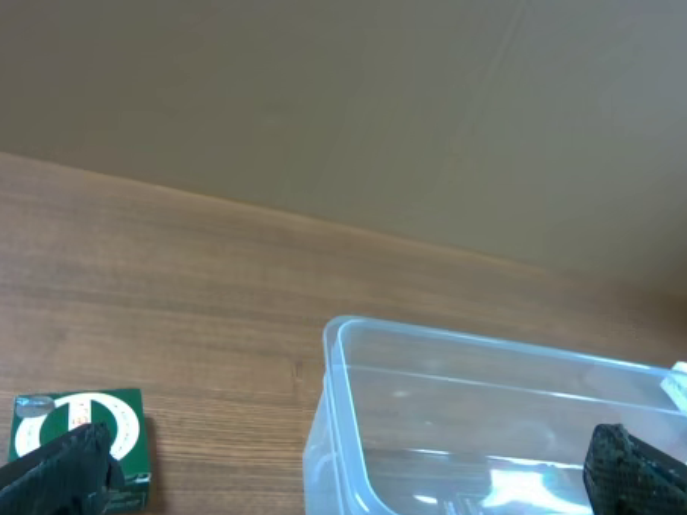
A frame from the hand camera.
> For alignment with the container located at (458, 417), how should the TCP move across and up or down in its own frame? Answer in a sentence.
The alignment correction needed for the container located at (458, 417) in the end effector's frame is 73 mm to the right and 164 mm down.
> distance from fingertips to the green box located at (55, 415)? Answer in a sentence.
Measured at the fingertips, my distance to the green box is 226 mm.
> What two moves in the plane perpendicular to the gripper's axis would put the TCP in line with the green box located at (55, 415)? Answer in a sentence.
The alignment correction needed for the green box located at (55, 415) in the gripper frame is 154 mm to the left and 106 mm down.
